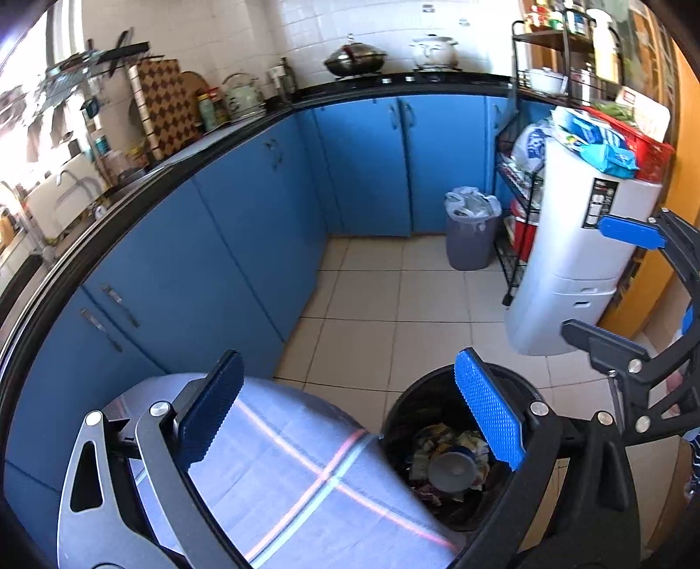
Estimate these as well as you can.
Q: Tell me how far it is between the black bin near (442, 385) and the grey bin near (470, 237).
A: 822 millimetres
Q: Where along the depth axis is the black bin near (442, 385), counting from the camera?
A: 338 millimetres
Q: The blue cabinets near (245, 245) vs the trash near (442, 451): how much deeper into the scene is the first?
A: 352 millimetres
Q: If I'm looking through this camera, how far away is the grey bin near (470, 237)?
A: 1001 millimetres
Q: For this image, determine the depth of the table near (271, 473).
A: 199 millimetres
Q: Find the distance between the blue cabinets near (245, 245) and the trash near (442, 451).
A: 717 millimetres
Q: Depth reading at point (442, 201)?
A: 1174 millimetres
